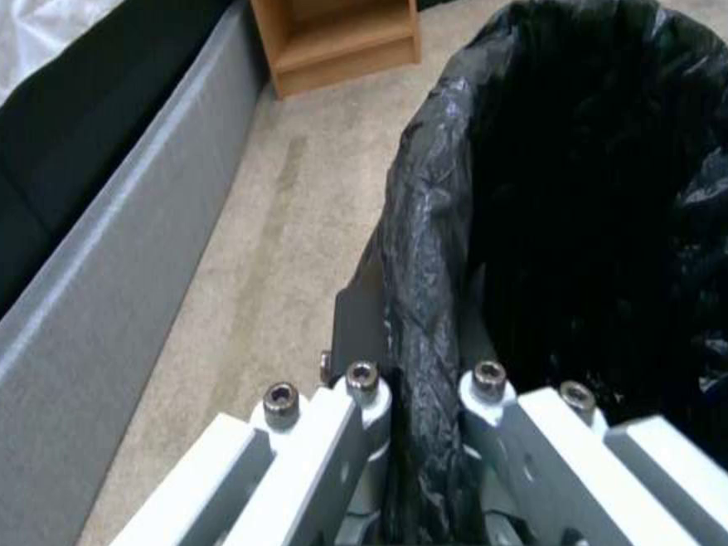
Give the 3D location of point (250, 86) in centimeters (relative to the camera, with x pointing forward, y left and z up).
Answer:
(104.5, 29.2, 35.9)

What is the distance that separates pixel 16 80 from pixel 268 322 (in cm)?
36.6

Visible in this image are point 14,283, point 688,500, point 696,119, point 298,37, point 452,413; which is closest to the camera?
point 688,500

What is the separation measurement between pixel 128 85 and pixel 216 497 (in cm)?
75.6

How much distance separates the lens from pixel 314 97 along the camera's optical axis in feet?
3.550

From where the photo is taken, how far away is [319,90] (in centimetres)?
109.6

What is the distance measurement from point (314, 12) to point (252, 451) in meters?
1.373

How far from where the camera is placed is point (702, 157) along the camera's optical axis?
179 millimetres

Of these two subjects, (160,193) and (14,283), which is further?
(160,193)

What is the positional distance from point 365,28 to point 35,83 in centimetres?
79.7

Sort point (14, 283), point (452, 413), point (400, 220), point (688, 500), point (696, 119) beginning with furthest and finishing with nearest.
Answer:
point (14, 283) → point (696, 119) → point (400, 220) → point (452, 413) → point (688, 500)

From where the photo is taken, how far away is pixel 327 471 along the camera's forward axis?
0.234ft

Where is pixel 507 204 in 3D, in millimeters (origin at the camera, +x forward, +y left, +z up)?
(180, -63, 23)

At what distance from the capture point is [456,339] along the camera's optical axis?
0.309ft

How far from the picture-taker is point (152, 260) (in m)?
0.620

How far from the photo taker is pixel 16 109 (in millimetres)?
481

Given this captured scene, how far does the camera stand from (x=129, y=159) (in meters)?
0.634

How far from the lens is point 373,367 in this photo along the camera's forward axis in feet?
0.298

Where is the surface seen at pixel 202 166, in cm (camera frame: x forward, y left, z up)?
(78.3, 31.2, 15.4)

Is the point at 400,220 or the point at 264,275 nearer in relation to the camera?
the point at 400,220

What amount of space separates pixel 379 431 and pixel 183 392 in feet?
1.825

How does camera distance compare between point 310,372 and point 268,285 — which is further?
point 268,285

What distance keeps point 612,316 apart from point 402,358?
0.171 metres
